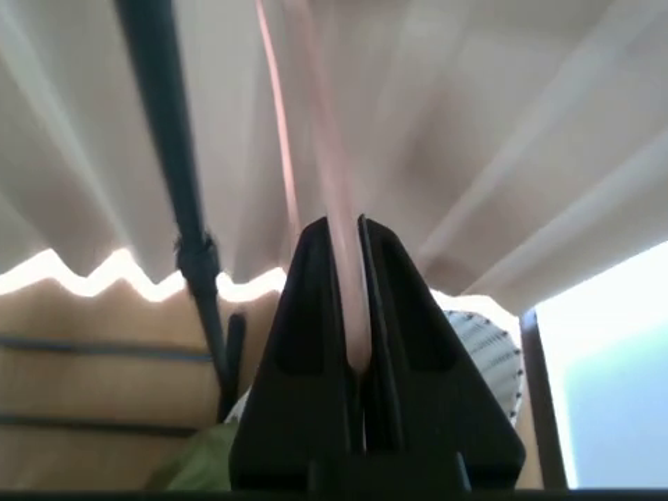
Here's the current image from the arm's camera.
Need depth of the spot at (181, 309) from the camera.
around 42 in

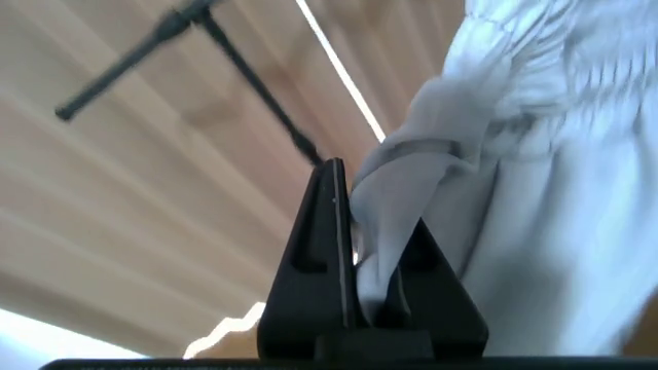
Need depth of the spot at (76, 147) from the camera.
around 34 in

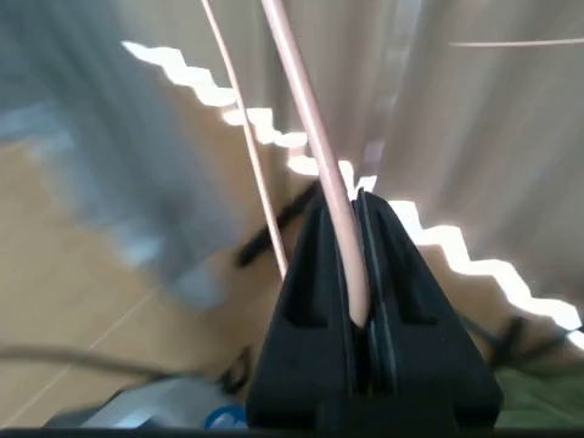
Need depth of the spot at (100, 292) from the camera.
around 47 in

